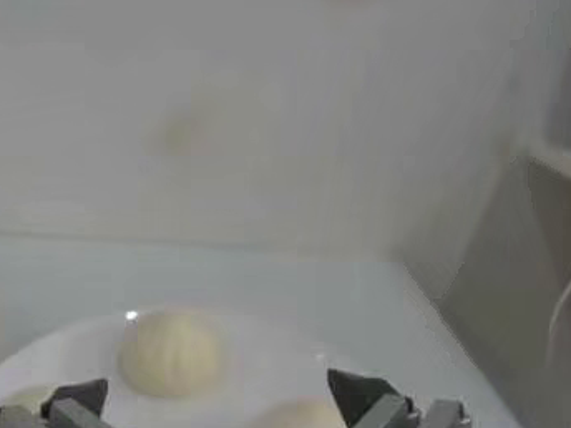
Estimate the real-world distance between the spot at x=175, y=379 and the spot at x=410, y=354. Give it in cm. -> roughly 25.4 centimeters
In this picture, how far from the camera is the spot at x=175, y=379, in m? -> I'd estimate 0.406 meters.
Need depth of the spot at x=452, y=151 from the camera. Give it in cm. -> 65.6 centimeters or so.
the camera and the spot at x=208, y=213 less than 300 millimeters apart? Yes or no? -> No.
